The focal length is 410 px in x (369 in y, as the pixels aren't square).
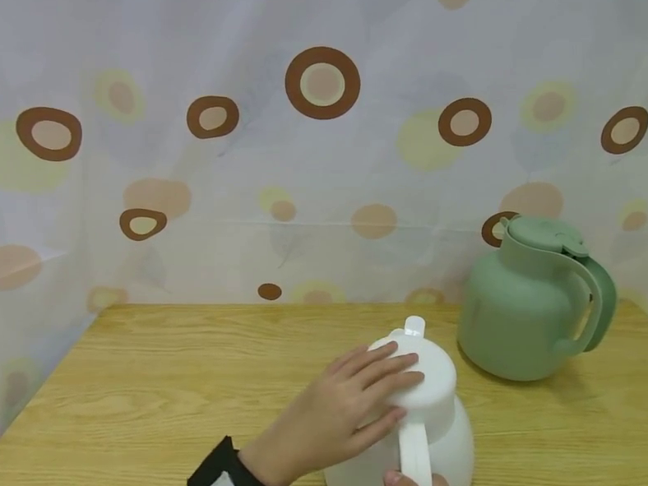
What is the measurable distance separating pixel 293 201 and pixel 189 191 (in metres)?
0.160

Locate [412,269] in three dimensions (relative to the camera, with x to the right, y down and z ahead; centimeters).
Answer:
(15.7, 5.3, 71.4)

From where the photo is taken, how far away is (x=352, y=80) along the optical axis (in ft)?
1.771

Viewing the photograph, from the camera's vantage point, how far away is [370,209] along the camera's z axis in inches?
25.76

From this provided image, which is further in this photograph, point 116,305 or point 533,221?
point 116,305

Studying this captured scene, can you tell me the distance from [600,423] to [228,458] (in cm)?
48.8

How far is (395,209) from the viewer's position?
650mm

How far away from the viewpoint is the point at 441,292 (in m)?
0.739

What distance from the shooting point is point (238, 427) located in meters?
0.554

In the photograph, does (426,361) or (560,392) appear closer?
(426,361)

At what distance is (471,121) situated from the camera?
55.8cm

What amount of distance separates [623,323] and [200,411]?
703mm

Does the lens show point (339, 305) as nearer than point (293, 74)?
No

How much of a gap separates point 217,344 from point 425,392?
1.380 ft

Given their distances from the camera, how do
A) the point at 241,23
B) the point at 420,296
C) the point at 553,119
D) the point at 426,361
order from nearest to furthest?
the point at 426,361 → the point at 241,23 → the point at 553,119 → the point at 420,296

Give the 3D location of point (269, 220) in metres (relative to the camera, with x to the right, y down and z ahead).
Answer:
(-0.088, -0.041, 0.673)

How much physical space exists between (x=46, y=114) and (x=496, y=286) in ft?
2.015

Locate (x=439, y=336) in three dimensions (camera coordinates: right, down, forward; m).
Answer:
(0.197, 0.176, 0.686)

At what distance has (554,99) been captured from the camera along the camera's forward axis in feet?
1.770

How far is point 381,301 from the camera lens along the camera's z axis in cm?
76.3

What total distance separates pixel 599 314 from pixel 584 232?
0.274m

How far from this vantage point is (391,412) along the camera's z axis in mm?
343

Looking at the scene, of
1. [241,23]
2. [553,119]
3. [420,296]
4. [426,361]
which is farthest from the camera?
[420,296]
